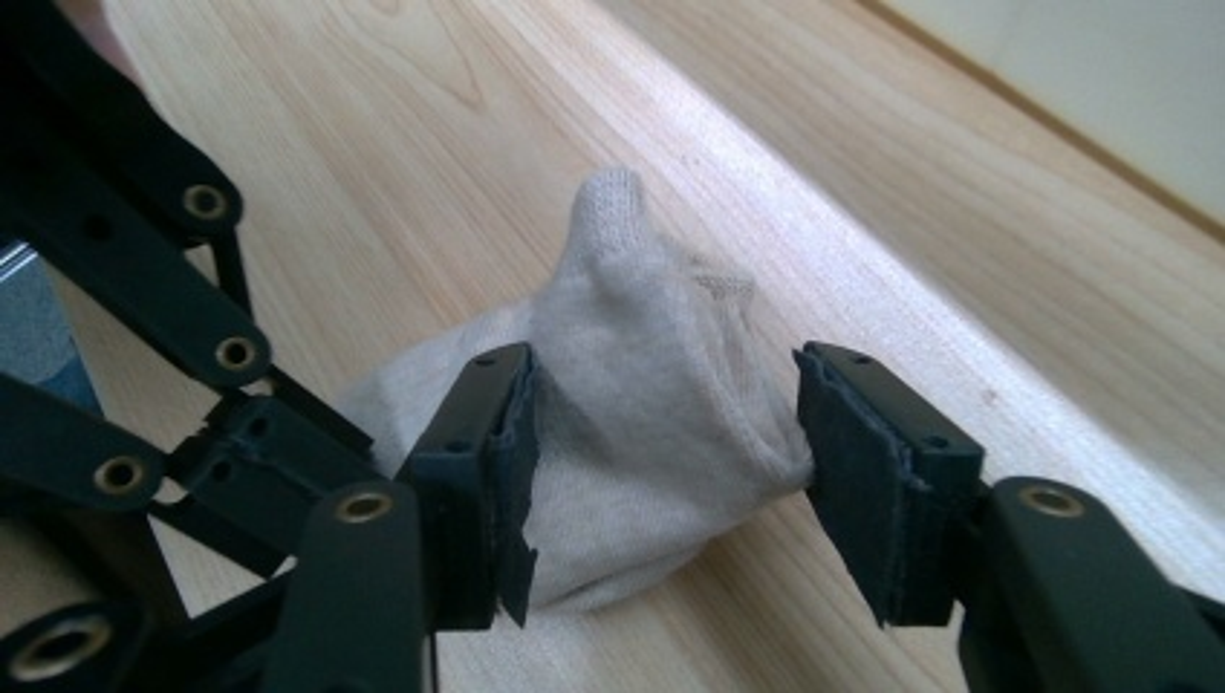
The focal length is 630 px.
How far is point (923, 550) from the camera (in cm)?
6.7
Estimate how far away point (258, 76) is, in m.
0.19
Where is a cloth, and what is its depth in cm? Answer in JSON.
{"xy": [674, 446], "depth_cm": 8.4}
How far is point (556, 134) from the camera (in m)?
0.16
